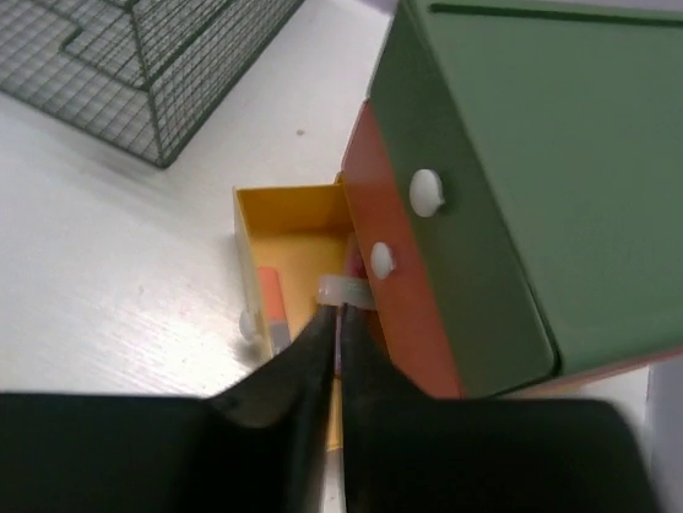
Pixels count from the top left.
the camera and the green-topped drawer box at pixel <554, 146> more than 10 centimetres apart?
Yep.
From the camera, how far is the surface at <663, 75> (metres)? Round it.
The z-distance from the camera to the surface at <663, 75> is 0.25 metres.
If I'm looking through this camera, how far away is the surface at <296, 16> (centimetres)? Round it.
Looking through the camera, the surface at <296, 16> is about 53 centimetres away.
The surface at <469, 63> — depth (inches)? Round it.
The camera sees the surface at <469, 63> at a depth of 8 inches.
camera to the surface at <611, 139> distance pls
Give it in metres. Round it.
The distance from the camera to the surface at <611, 139> is 0.21 metres.
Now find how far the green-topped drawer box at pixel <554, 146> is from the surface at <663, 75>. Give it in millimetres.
Measured in 3D, the distance from the surface at <663, 75> to the green-topped drawer box at pixel <554, 146> is 104 millimetres.
